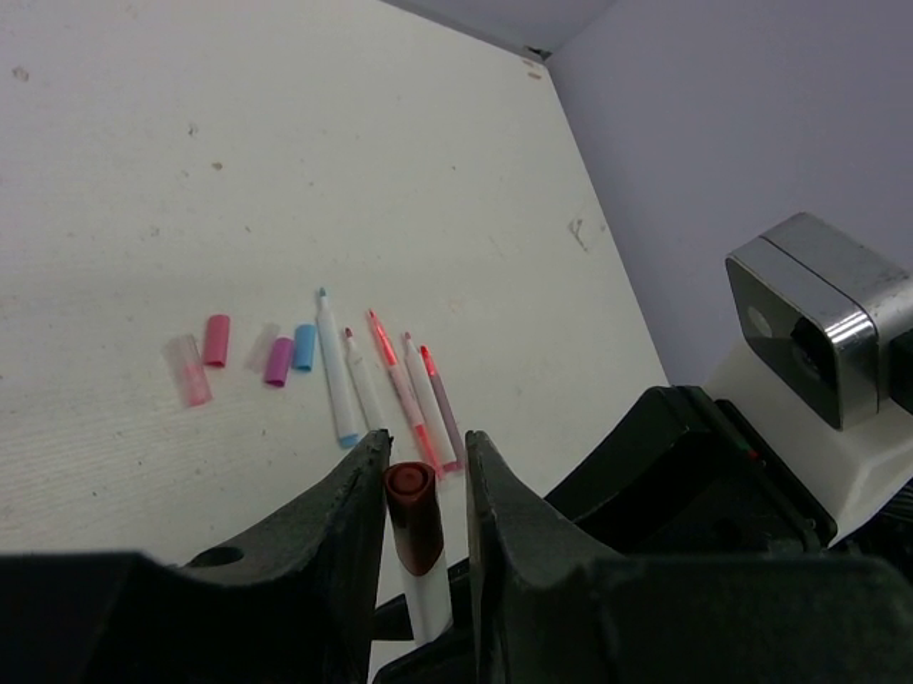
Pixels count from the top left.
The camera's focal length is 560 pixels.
fingertips to the dark red cap at <411, 505>	33 mm.
